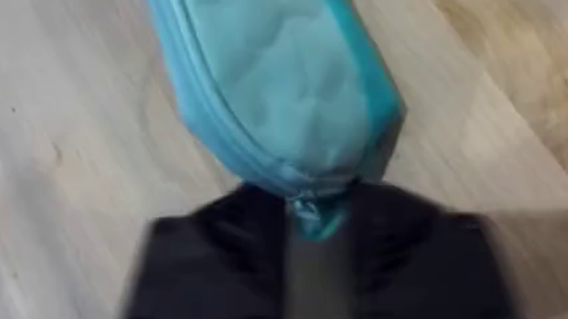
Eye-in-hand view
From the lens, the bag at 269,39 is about 19.1 centimetres away.
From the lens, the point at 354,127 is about 20.1 centimetres away.
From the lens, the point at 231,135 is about 18.0 centimetres away.
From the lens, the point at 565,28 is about 19.6 centimetres away.
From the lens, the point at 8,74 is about 30.6 centimetres away.
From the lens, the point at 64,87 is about 29.0 centimetres away.
